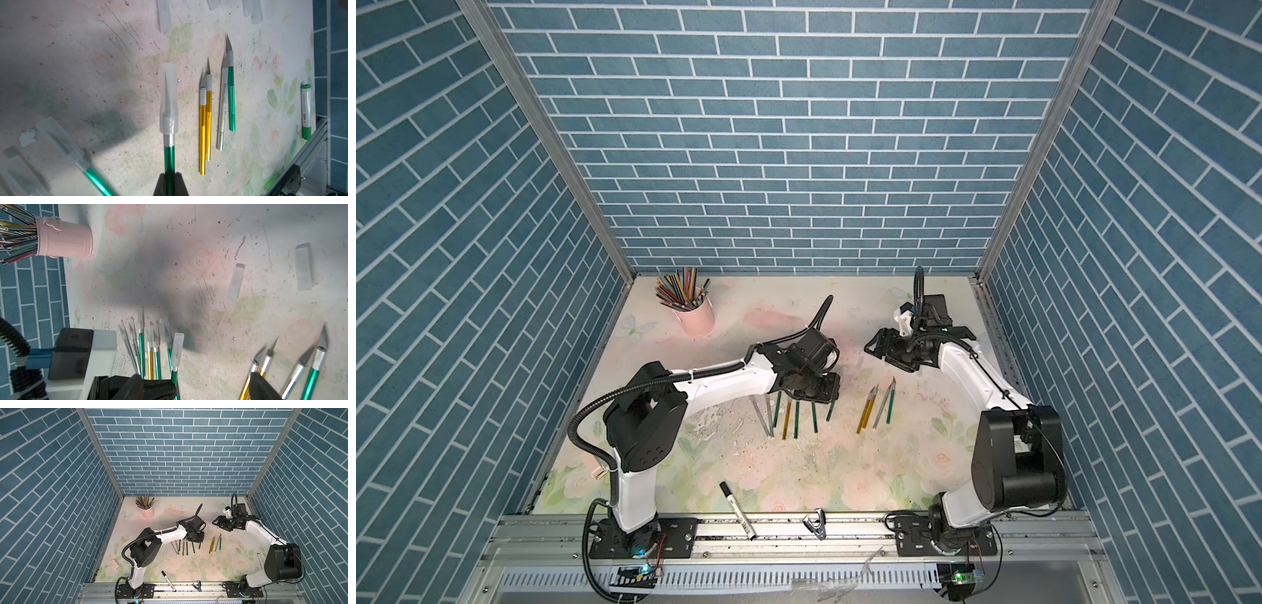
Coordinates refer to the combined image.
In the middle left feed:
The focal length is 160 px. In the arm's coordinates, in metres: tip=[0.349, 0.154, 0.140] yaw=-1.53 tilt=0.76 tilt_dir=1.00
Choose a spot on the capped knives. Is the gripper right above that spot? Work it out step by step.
Capped knives: pixel (141, 351)
Going straight down, the gripper lands at: (257, 328)
Offset right in the picture ≈ -0.232 m
Offset up in the picture ≈ -0.087 m
Picture right, in the arm's axes = (cos(yaw), sin(yaw)) = (cos(-1.53), sin(-1.53)) = (0.041, -0.999)
Picture up, in the arm's axes = (-sin(yaw), cos(yaw)) = (0.999, 0.041)
Move = offset right × picture right + offset up × picture up = -0.232 × (0.041, -0.999) + (-0.087) × (0.999, 0.041) = (-0.096, 0.228) m
New position = tip + move = (0.349, 0.154) + (-0.096, 0.228) = (0.253, 0.382) m
Distance to move = √((-0.096)² + 0.228²) = 0.247 m
Lined up (within 0.02 m)? 0.247 ≥ 0.02, so no
